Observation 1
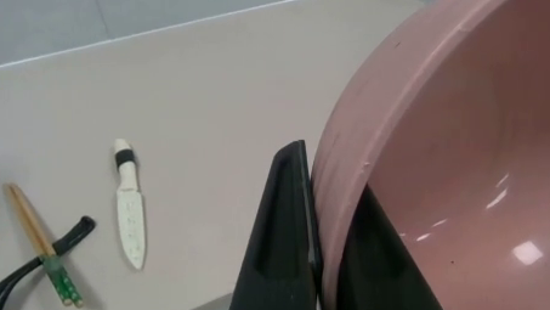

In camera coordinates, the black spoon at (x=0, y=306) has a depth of 34.7 cm.
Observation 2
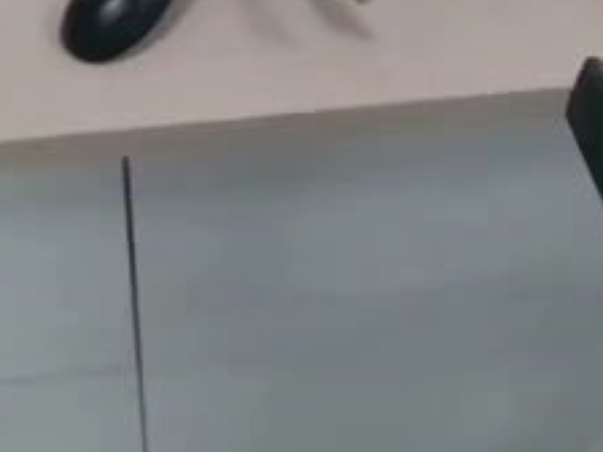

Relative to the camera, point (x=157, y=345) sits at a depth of 52.5 cm.
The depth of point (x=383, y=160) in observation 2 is 40.2 cm.
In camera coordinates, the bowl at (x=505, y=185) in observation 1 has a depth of 15.6 cm.
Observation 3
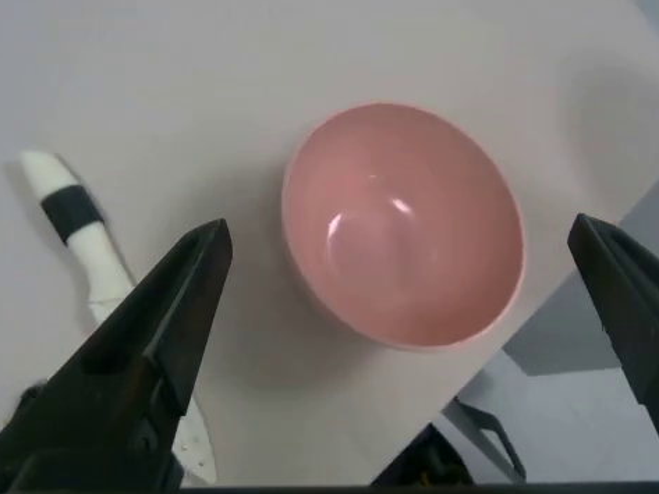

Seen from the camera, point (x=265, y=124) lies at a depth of 33.1 cm.
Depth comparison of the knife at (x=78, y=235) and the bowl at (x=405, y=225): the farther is the bowl.
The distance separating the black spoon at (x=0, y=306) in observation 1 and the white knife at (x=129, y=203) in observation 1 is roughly 15.2 cm.
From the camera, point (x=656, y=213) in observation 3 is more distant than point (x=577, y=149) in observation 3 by 18.7 cm.
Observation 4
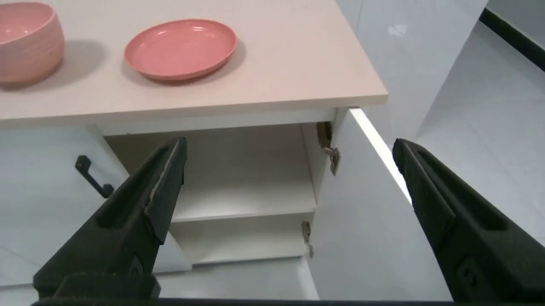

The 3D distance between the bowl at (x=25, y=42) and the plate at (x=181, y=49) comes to 20.0 cm.
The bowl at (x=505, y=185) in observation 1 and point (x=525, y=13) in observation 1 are 6.9 cm apart.
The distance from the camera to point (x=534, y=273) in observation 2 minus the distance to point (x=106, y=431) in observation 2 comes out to -8.2 cm.
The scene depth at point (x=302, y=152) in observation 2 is 38.1 cm.
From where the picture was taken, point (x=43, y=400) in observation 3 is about 7.6 cm away.
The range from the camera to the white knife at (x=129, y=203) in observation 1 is 45.1 cm.
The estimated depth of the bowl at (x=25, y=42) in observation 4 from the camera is 36.4 cm.
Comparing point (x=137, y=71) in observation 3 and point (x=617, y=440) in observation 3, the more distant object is point (x=617, y=440) in observation 3.
